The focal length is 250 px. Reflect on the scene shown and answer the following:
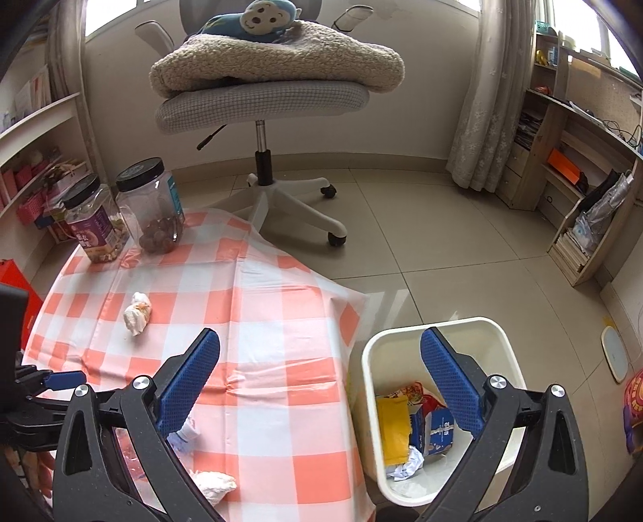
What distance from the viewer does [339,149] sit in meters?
1.201

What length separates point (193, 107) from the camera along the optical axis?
0.336 metres

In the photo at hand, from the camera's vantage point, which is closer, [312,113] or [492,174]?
[312,113]

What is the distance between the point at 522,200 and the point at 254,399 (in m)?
1.591

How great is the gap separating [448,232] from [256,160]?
76.2 cm

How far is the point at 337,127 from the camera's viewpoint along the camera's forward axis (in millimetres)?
1116

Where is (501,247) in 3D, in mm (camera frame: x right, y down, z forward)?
(767, -66, 855)

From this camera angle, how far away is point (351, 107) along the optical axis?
0.448 meters

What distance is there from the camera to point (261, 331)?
11.64 inches

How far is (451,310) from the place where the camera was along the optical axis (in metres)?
0.640

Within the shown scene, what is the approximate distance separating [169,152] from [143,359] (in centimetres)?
119.8

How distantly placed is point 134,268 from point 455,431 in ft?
2.236

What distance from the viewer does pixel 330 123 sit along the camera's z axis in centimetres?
110.0

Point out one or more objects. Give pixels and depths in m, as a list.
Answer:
- white trash bin (498,337): 0.285 m
- office chair (261,100): 0.369 m
- tissue ball (138,313): 0.261 m
- yellow bag (394,426): 0.333 m

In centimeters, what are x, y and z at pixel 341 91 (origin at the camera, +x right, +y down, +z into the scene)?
(4.0, -33.9, 40.7)

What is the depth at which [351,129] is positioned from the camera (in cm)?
112.9

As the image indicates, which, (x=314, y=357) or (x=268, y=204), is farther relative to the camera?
(x=268, y=204)

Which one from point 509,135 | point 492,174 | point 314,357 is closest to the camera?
point 314,357
